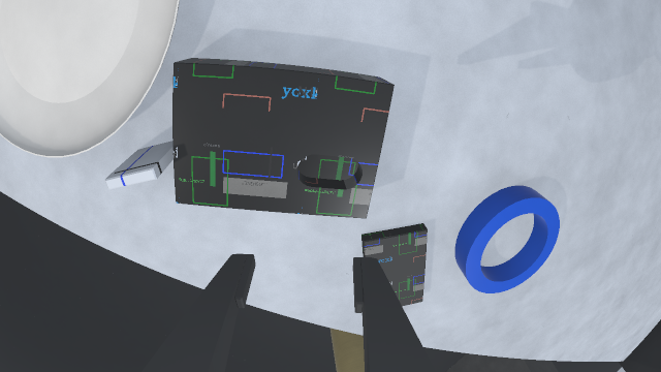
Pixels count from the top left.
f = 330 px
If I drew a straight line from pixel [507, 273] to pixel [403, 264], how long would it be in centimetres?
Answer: 11.8 cm
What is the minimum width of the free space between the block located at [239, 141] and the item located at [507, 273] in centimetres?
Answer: 10.3 cm
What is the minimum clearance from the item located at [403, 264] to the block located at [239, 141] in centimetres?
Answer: 3.6 cm
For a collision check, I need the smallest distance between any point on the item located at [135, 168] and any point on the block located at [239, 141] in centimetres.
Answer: 0.4 cm
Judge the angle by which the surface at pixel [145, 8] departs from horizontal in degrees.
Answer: 17°
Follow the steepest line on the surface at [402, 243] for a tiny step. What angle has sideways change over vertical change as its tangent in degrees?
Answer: 90°
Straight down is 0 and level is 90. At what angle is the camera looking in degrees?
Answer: 27°
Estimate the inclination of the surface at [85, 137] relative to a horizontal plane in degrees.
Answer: 34°
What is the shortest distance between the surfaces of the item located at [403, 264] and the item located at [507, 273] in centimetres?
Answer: 3.3 cm
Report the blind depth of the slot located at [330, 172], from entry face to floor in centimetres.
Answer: 1.4 cm
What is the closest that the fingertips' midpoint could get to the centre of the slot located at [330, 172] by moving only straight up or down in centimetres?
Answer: 2.2 cm
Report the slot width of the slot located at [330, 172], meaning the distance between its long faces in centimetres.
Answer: 2.1 cm
